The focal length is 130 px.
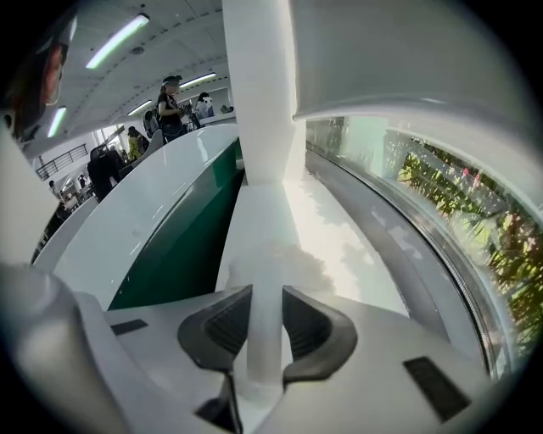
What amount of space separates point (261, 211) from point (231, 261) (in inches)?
5.65

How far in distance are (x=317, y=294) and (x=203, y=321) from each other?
0.075m

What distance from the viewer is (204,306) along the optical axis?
0.204ft

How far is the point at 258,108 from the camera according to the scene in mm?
278

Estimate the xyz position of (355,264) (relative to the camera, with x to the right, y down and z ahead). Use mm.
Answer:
(139, 72, 189)

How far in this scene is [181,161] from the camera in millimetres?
643

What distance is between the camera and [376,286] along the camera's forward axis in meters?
0.157

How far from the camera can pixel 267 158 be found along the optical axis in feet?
1.215

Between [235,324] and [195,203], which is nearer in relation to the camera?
[235,324]

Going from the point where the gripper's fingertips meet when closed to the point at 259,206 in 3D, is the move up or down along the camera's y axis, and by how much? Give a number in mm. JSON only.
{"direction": "up", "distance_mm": 93}

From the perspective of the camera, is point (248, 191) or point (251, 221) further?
point (248, 191)

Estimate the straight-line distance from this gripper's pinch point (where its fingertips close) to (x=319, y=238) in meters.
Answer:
0.165

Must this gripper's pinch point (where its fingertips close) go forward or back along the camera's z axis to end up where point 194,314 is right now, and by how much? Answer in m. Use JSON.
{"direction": "back", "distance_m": 0.053}

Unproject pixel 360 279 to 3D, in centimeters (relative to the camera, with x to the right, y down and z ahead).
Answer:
(13.8, 9.0, 16.9)

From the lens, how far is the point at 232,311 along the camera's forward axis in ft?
0.248

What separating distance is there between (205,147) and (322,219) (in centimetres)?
78.5

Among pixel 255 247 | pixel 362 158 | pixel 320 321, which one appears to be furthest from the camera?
pixel 362 158

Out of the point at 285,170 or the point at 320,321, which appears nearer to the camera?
the point at 320,321

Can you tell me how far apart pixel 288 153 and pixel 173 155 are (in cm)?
74.7

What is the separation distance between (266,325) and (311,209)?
0.252 meters

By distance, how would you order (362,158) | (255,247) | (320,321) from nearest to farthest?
(320,321)
(255,247)
(362,158)

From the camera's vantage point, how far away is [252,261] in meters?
0.210

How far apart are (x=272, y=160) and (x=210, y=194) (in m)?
0.209

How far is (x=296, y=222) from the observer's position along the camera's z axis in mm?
275

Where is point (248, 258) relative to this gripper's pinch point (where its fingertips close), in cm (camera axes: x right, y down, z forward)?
(-3.4, 1.0, 11.0)

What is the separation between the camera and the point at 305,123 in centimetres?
31.0

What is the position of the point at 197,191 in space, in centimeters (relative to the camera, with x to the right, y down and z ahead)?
(-16.0, -6.6, 25.0)
